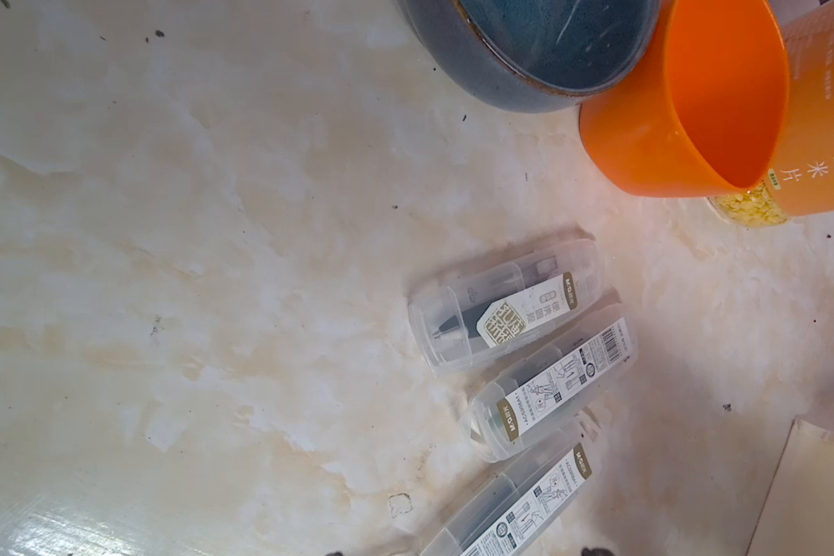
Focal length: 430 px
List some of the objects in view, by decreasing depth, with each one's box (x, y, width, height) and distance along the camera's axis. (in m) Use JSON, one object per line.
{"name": "clear plastic case", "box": [462, 303, 175, 159], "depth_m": 0.251}
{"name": "clear plastic case", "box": [409, 239, 196, 136], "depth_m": 0.231}

